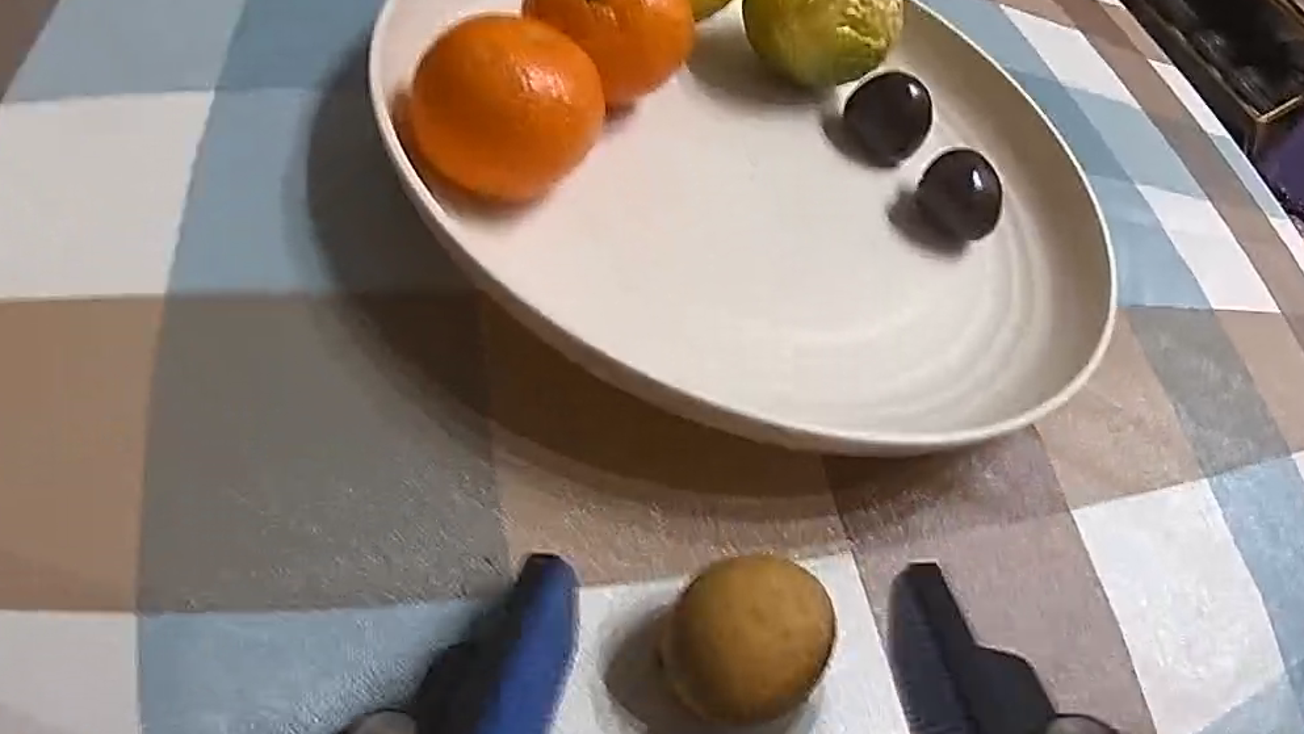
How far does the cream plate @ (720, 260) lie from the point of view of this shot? 0.211 m
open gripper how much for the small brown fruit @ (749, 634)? 0.030 m
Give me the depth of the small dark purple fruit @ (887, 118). 0.250 m
